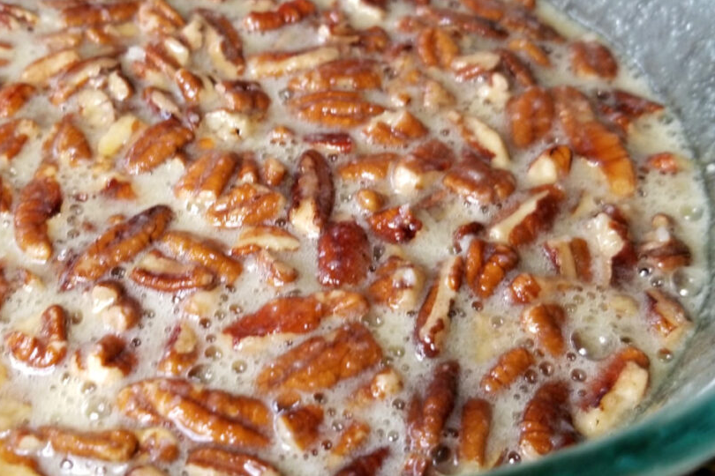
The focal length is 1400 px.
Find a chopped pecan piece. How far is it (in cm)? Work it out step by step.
Location: (199, 412)
Opposite edges: (119, 393), (269, 427)
Span in pixels = √((269 - 119)² + (427 - 393)²) = 154 px
Real span ≈ 2.7 cm
Distance = focal length · real span / span in pixels = 1400 · 2.7 / 154 = 24.5 cm
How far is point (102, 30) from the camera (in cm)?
31.6
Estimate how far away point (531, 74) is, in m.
0.303
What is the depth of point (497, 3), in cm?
32.3
